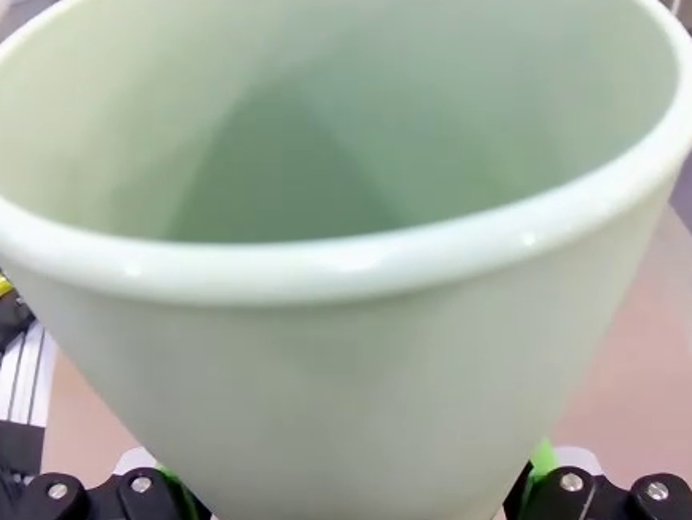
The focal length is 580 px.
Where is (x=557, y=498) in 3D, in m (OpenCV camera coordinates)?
(0.036, 0.042, 0.091)

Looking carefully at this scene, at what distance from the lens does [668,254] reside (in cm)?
174.2

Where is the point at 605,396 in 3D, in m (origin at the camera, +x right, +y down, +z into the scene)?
(0.226, 0.122, 0.466)

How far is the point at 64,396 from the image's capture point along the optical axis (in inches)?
18.34

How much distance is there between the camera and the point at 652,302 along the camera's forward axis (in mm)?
535

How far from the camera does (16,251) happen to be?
0.044 m

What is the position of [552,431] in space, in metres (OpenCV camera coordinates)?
(0.169, 0.143, 0.446)

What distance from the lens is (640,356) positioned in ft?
1.614

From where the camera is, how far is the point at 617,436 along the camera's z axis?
0.439 metres

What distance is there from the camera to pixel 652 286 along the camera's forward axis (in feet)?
1.799

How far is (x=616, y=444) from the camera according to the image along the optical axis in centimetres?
43.4

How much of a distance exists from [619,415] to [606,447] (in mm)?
35

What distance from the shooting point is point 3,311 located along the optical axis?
2.256 feet
